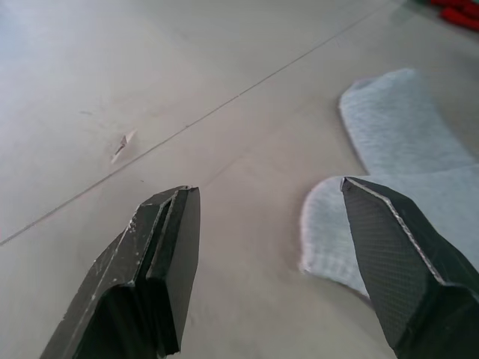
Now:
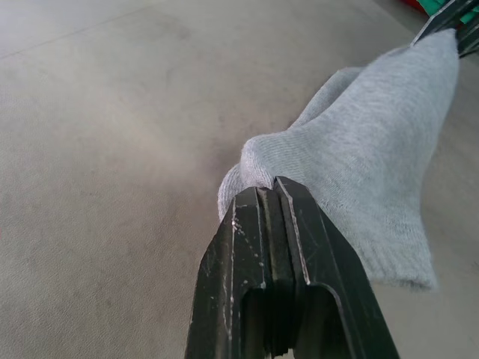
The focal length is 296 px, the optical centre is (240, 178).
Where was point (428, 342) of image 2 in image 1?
out of view
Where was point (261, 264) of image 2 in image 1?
on the gripper
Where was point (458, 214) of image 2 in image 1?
out of view
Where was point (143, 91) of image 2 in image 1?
[336, 157]
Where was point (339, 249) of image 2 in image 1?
on the gripper
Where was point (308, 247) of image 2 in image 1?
on the gripper
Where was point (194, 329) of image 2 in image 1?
on the gripper
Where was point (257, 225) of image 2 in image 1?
on the gripper
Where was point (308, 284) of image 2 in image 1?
on the gripper
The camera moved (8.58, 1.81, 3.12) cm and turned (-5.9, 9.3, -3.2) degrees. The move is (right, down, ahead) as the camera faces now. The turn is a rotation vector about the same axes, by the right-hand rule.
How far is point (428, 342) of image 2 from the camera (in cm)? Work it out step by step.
Match in image 1: out of view, so can't triangulate
Estimated depth ≈ 12.1 cm
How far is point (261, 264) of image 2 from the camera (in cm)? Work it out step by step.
Match in image 1: it moves with the camera, so can't triangulate
Estimated depth ≈ 5.8 cm
